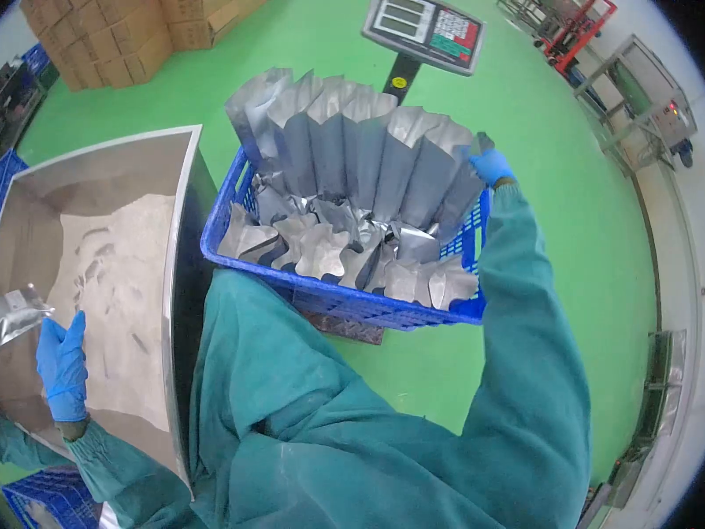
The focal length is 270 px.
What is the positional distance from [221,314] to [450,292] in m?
0.603

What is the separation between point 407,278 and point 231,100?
586 mm

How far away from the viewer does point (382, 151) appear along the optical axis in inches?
19.84

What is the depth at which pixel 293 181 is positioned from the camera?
0.580m

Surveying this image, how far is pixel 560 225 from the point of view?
1269 mm

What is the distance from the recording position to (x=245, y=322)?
1.304 ft

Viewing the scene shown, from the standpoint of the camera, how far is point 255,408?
0.390 metres

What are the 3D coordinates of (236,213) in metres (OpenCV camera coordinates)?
(-0.246, -0.110, 0.535)

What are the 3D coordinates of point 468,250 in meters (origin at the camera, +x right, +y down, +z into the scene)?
(0.304, -0.038, 0.661)

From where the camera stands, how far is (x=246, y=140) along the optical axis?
1.497 ft

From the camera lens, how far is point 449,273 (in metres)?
0.744

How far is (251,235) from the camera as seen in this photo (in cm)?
65.4

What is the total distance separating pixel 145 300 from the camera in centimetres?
71.7

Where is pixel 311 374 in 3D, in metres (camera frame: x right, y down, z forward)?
(-0.065, 0.180, 0.417)
